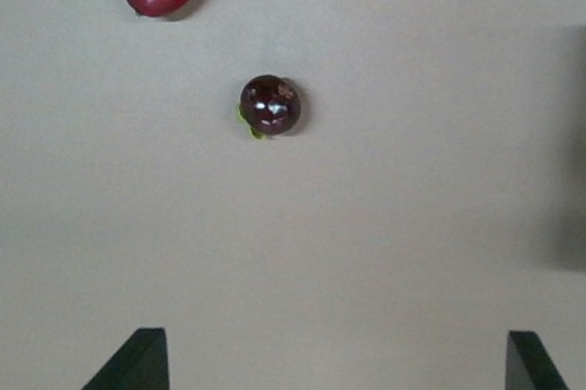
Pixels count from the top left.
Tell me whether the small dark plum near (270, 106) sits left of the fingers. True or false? True
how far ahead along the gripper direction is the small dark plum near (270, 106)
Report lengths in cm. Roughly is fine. 40 cm
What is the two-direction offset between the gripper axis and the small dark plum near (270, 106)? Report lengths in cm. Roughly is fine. Left by 9 cm and up by 6 cm
